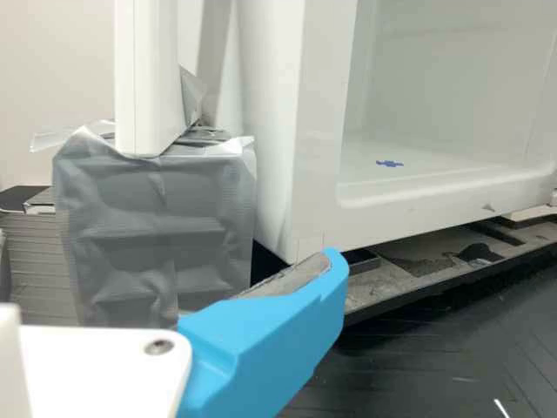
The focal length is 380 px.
**Question:** Camera-to-spot at 371,347 range? A rough figure will do. Don't use digits.
**Answer:** Two hundred twenty-one millimetres.

**Question:** What's the camera depth reading for the white cabinet at 322,139? A rough figure will do. Don't use digits. Answer "null" if you can't see it.
**Answer:** Two hundred ten millimetres.

**Question:** How far would I have to move to get from the spot at 357,55 to the spot at 3,43 in a straight line? A rough figure will do. Don't use digits.
**Answer:** Six hundred twenty-eight millimetres.

